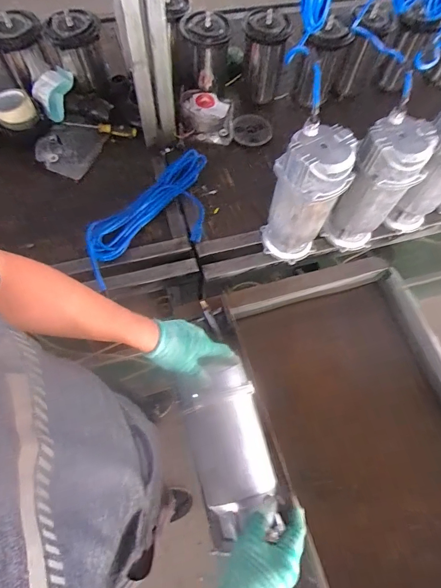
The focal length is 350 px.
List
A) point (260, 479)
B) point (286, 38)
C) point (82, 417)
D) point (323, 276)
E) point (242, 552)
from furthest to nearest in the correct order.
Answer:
point (286, 38) → point (323, 276) → point (260, 479) → point (242, 552) → point (82, 417)

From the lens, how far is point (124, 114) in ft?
3.30

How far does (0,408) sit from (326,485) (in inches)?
32.19

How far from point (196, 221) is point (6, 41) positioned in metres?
0.68

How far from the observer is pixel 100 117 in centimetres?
101.2

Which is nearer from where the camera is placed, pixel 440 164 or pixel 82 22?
pixel 440 164

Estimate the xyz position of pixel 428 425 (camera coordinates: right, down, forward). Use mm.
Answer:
(509, 322, 845)

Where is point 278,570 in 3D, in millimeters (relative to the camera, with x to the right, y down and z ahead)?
(72, 344, 430)

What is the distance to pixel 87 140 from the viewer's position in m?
1.00

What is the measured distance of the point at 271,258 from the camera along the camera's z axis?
85.8 centimetres

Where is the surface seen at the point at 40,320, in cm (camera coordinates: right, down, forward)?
(-23.5, 3.5, 45.2)

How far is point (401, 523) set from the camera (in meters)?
0.79

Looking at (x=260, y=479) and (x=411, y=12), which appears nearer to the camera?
(x=260, y=479)

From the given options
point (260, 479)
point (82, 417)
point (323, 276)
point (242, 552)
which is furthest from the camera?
point (323, 276)

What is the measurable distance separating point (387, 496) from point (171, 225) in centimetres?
84.5

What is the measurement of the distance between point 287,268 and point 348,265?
152 mm

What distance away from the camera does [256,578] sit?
428mm

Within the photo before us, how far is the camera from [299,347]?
37.08 inches

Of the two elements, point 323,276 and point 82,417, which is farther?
point 323,276

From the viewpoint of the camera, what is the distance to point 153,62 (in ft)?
2.59

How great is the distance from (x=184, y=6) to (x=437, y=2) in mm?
642

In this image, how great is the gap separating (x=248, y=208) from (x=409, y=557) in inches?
35.04

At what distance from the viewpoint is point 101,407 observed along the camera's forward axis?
428 millimetres
